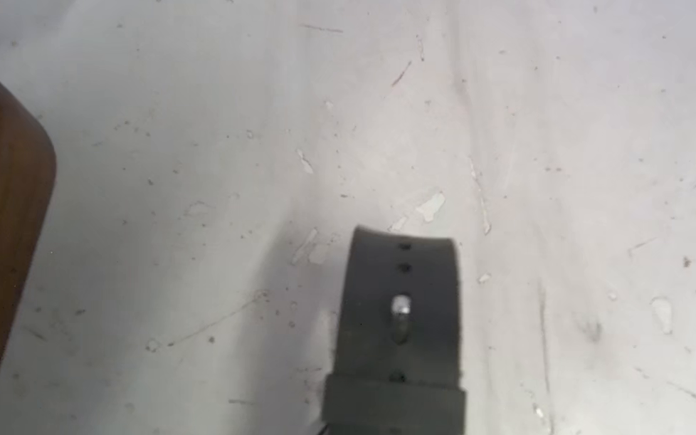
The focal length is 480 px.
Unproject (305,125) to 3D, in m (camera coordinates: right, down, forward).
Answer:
(-0.012, -0.026, 0.153)

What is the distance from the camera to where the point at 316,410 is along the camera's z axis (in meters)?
0.122

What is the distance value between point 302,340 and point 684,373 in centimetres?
10.8

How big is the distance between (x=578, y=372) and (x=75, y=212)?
0.146 m

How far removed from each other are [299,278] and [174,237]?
36mm

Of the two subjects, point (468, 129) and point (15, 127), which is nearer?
point (15, 127)

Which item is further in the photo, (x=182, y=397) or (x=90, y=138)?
(x=90, y=138)

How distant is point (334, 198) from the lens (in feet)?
0.473

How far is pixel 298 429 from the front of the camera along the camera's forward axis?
120 mm

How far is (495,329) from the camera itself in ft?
0.426

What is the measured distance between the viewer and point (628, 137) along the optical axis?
0.154 m

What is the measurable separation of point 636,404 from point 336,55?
0.134 meters

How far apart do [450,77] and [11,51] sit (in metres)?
0.137

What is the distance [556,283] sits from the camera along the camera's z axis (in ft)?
0.443

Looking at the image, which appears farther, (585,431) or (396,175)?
(396,175)

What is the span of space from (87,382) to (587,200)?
5.84 inches

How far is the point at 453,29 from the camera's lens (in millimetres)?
169

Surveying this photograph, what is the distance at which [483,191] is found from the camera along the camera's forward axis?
0.146 meters

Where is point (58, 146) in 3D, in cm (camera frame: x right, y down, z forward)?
(-8.3, -1.8, 14.9)

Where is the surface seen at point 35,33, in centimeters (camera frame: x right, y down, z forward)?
(-9.6, -5.3, 16.3)

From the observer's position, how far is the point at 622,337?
0.424 feet
